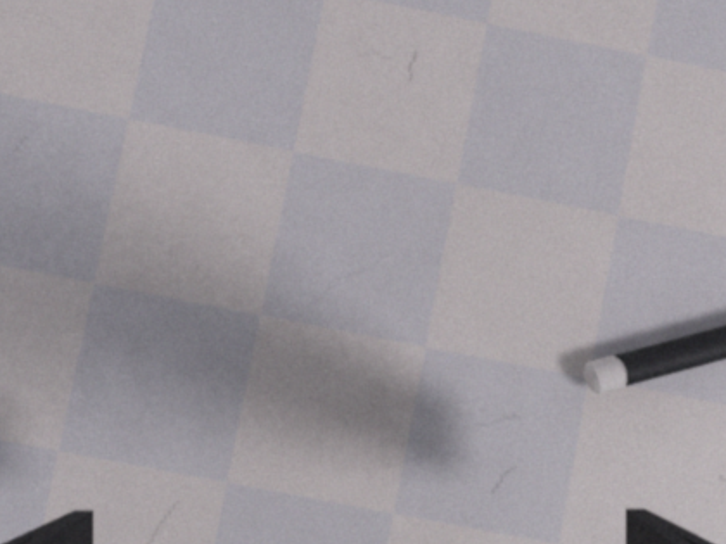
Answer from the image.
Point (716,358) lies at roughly 5.7 inches from the camera.
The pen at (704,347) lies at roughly 5.6 inches from the camera.
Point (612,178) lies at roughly 6.0 inches from the camera.
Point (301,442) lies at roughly 6.0 inches from the camera.
